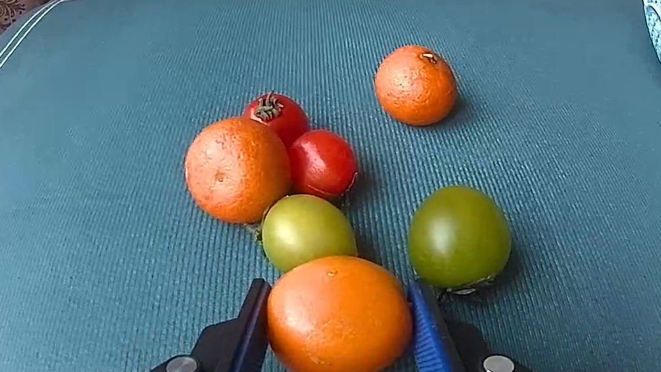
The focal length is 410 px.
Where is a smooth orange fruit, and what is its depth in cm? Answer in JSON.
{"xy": [339, 315], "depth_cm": 10.0}
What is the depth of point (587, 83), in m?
0.226
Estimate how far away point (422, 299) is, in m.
0.108
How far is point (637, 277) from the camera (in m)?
0.135
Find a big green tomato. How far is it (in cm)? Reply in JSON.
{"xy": [459, 240], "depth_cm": 11.9}
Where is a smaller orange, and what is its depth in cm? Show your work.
Position in the image: (415, 86)
Edge pixels: (396, 49), (433, 123)
Span in the image = sqrt((433 - 396)^2 + (123 - 49)^2) = 83 px
True span: about 3.8 cm
Distance from the camera = focal length * true span / span in the image = 410 * 3.8 / 83 = 18.8 cm
